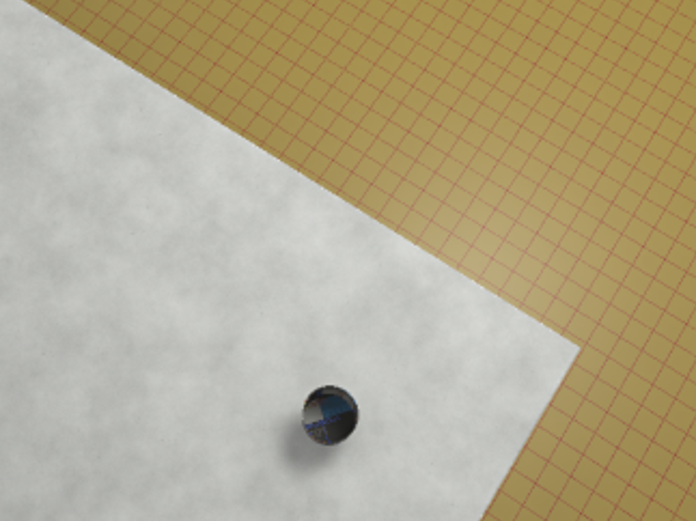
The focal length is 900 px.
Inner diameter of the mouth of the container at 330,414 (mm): 54
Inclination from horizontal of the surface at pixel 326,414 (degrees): 0
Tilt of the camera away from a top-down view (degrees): 17
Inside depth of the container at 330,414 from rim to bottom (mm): 39
